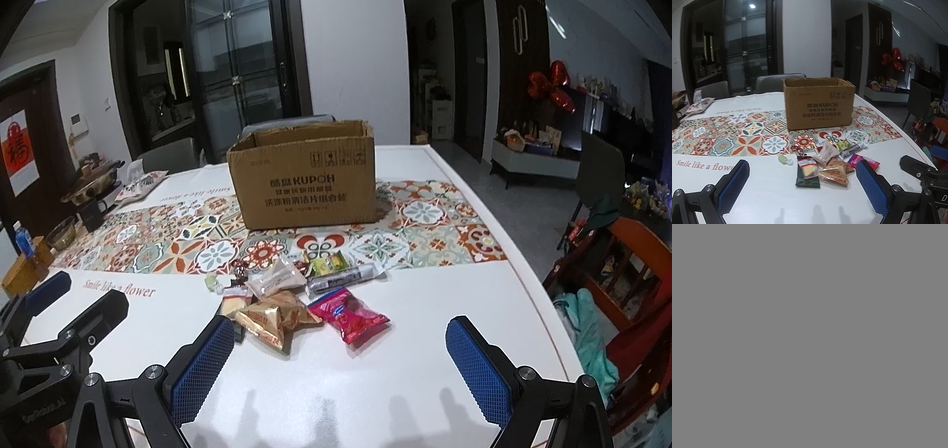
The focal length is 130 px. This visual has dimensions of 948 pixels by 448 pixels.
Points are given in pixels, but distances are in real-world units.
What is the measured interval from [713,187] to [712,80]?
9.416 feet

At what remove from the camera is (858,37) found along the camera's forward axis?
2.667 metres

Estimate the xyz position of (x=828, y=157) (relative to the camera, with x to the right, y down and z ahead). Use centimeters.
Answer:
(4.6, 10.8, 29.8)

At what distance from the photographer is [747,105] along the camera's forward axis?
65.5cm

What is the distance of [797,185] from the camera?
246 mm

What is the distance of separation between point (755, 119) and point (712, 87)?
688 millimetres

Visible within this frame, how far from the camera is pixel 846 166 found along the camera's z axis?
26.2 cm

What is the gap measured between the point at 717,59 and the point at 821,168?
4284mm

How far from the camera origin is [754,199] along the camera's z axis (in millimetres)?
207

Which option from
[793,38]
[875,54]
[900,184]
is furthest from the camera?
[875,54]

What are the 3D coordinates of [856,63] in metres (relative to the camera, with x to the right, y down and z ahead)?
(1.204, -1.264, 3.048)

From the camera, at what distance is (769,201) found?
8.25 inches

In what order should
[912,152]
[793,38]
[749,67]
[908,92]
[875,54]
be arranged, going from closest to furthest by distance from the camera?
[912,152], [793,38], [749,67], [875,54], [908,92]

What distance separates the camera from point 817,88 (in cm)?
38.7

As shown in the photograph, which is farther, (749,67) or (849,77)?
(849,77)

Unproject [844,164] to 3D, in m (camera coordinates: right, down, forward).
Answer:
(0.077, 0.113, 0.260)

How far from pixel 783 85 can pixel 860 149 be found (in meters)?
0.302

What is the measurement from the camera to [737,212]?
169 mm

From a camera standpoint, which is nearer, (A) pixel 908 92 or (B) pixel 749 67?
(B) pixel 749 67

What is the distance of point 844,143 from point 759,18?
69.10 inches

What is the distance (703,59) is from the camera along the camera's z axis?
7.295ft

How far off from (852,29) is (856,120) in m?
3.447

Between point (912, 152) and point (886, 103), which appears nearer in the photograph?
point (912, 152)
